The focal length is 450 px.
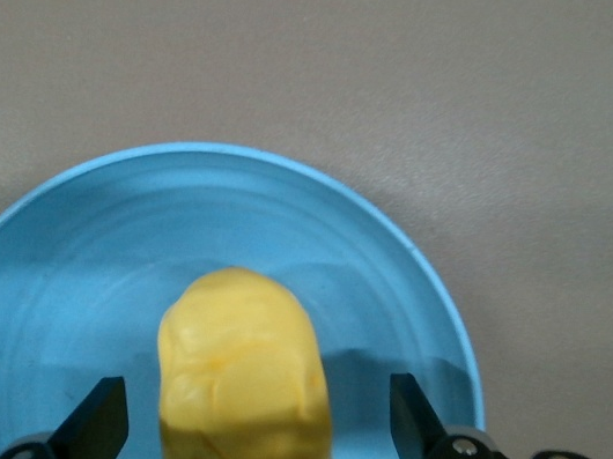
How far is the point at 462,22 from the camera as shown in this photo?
17.1cm

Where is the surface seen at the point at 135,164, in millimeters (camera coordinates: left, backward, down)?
(60, -154, -23)

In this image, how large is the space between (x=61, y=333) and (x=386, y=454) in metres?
0.13

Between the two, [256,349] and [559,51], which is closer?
[256,349]

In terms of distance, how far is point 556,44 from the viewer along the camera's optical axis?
17.2 cm

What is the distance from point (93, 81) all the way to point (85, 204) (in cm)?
5.1

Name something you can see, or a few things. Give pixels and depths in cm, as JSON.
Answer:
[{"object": "potato", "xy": [242, 395], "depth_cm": 12.4}, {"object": "blue plate", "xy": [53, 280], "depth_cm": 16.3}]

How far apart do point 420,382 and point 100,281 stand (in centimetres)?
12.4

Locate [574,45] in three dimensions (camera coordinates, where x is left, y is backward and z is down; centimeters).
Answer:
(-10.2, -17.2, -7.0)

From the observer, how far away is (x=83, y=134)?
0.559ft

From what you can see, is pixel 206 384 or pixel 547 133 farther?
pixel 547 133

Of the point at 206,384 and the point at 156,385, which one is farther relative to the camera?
the point at 156,385

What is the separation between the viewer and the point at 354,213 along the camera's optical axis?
0.516 ft

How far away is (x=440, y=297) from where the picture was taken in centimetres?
15.5

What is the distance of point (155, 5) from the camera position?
0.17 meters

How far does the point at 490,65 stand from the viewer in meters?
0.17

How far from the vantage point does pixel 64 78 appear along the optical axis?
6.66 inches

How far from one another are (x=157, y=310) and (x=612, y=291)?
175 mm
